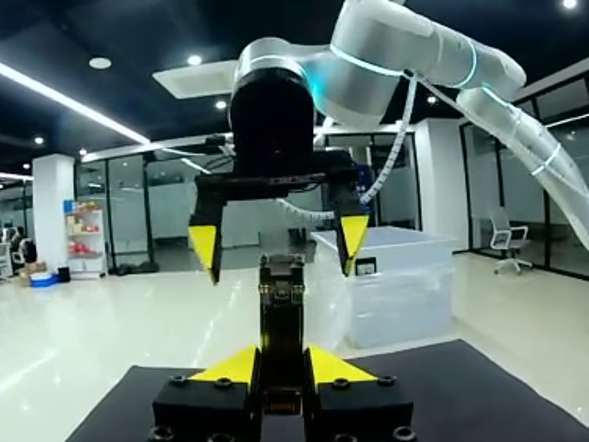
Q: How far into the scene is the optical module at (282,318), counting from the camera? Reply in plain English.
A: The optical module at (282,318) sits 0.11 m from the camera.
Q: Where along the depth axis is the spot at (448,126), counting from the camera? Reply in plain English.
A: Relative to the camera, the spot at (448,126) sits at a depth of 4.99 m.
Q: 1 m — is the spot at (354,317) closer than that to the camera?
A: no
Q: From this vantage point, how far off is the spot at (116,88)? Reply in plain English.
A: Measured from the camera, the spot at (116,88) is 3.37 m away.
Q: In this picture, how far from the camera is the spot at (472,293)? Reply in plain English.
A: The spot at (472,293) has a depth from the camera of 3.28 m.
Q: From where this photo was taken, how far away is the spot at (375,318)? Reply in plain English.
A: The camera is separated from the spot at (375,318) by 2.17 m.
